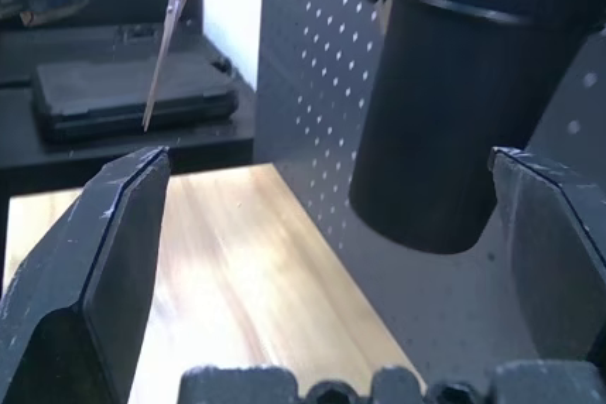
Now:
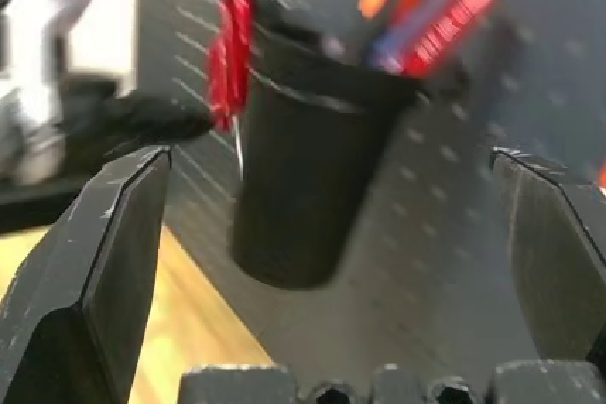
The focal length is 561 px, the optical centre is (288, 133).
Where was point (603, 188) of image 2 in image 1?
out of view
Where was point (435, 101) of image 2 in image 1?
out of view
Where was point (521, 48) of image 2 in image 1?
out of view
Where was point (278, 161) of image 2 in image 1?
[416, 89]
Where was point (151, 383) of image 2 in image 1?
[261, 340]
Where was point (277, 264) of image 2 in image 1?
[406, 216]
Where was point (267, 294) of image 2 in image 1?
[390, 262]
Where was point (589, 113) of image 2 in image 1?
out of view
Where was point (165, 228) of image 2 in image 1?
[288, 186]
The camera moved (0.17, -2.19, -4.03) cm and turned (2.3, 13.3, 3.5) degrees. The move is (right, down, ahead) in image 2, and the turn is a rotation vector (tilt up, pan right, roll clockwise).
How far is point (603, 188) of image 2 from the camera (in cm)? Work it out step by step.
In image 1: out of view, so can't triangulate
Estimated depth ≈ 20.6 cm
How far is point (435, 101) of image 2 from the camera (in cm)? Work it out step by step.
In image 1: out of view, so can't triangulate
Estimated depth ≈ 30.7 cm
